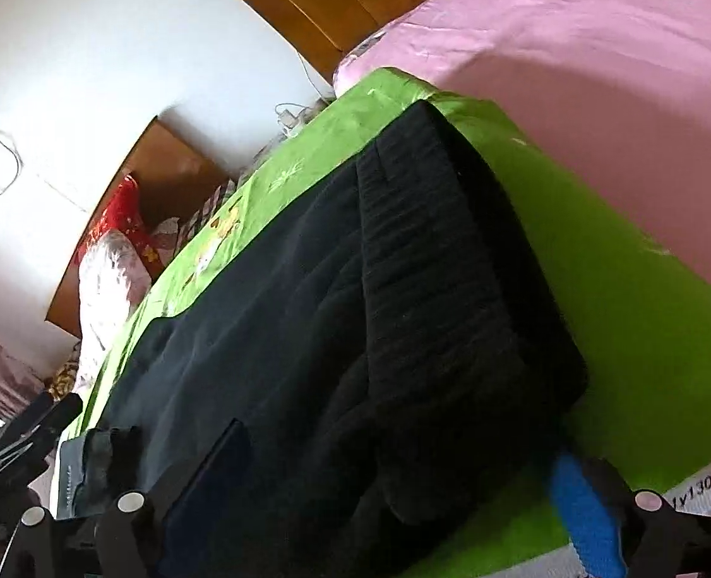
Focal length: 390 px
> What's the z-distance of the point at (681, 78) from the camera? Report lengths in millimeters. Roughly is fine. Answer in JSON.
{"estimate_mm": 231}
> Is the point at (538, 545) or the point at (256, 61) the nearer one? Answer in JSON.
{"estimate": "point at (538, 545)"}
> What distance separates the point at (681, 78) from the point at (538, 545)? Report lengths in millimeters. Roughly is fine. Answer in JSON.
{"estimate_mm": 405}
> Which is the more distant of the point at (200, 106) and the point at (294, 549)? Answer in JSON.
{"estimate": "point at (200, 106)"}
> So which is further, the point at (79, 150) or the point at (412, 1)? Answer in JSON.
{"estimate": "point at (79, 150)"}
